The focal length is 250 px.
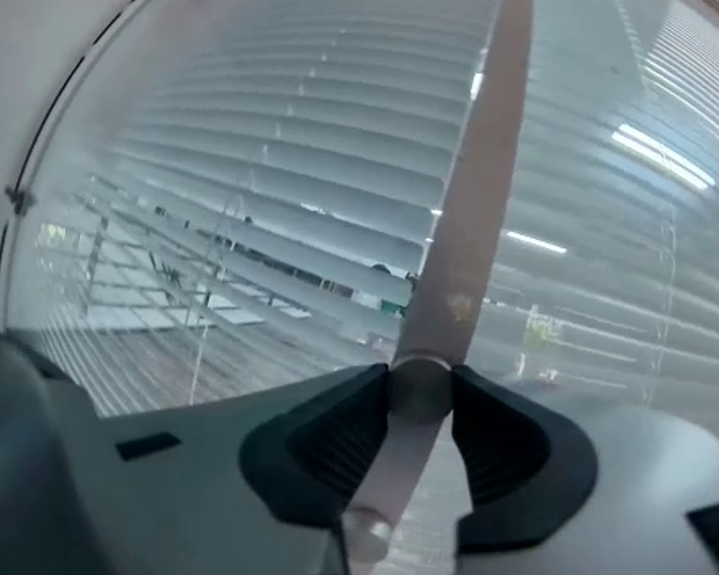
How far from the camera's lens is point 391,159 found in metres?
0.158

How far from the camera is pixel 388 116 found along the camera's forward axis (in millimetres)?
160

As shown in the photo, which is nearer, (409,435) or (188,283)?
(409,435)

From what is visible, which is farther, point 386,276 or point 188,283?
point 188,283

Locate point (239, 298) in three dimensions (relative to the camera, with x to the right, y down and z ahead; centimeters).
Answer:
(-9.1, 0.9, 18.6)

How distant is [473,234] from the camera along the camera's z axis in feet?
0.363

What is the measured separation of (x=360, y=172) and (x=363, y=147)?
0.021 metres

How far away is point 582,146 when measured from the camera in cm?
11.9

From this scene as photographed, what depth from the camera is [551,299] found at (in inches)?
5.01

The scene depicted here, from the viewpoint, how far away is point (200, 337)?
0.645 feet

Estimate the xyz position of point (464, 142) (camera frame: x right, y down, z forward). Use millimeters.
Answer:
(57, -81, 114)

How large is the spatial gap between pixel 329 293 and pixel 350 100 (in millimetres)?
155

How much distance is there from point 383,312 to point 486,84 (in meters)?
0.164

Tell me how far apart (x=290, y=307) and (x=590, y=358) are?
207 mm

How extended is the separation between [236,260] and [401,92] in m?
0.186

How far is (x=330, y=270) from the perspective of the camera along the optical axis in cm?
16.6

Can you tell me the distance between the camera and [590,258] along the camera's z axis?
4.71 inches

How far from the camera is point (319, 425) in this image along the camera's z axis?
64 millimetres

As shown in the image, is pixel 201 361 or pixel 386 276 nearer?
pixel 386 276

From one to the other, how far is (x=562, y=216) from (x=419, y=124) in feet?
0.407

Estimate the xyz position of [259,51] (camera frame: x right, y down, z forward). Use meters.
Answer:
(-0.134, -0.261, 0.209)
